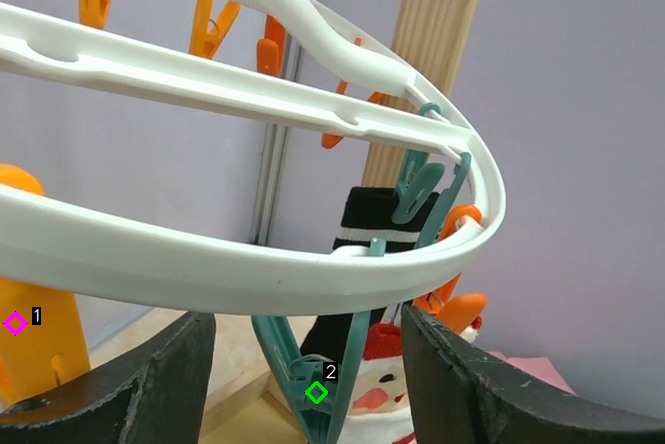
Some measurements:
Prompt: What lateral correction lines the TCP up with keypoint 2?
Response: 0.3 centimeters to the right, roughly.

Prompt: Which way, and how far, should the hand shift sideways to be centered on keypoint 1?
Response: Close to 5.3 centimeters to the left.

